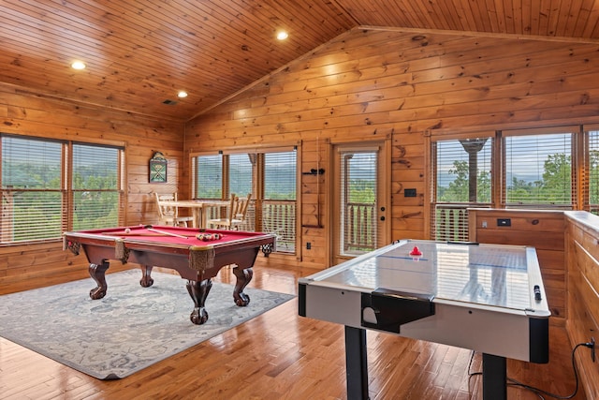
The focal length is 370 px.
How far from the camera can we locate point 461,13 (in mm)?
4156

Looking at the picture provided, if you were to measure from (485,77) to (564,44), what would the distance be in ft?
2.77

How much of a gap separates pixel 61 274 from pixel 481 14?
21.0 feet

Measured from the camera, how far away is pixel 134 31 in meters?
4.50

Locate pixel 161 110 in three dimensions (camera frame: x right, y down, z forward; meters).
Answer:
(-2.48, -1.61, 6.73)

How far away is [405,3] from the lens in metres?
4.27

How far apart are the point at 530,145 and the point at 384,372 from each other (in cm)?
346

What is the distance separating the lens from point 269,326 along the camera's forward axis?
3.38 metres

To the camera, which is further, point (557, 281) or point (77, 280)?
point (77, 280)

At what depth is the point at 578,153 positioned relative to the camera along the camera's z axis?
4.23m

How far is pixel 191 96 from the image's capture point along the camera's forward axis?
6.45 metres

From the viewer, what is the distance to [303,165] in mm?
6105

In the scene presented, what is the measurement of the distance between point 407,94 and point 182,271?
378cm

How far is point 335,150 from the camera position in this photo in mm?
5871

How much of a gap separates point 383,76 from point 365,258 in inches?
148

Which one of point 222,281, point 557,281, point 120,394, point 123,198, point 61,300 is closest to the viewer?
point 120,394

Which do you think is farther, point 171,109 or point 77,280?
point 171,109

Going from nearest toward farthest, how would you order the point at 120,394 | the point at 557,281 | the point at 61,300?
the point at 120,394
the point at 557,281
the point at 61,300

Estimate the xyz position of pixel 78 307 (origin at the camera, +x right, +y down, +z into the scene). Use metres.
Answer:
(-2.27, 1.11, 3.85)

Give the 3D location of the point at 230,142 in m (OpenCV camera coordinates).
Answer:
(-1.26, -1.04, 6.86)

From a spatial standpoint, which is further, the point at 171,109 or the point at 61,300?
the point at 171,109

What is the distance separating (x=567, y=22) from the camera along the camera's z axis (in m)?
3.79

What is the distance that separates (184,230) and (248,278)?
1.07m
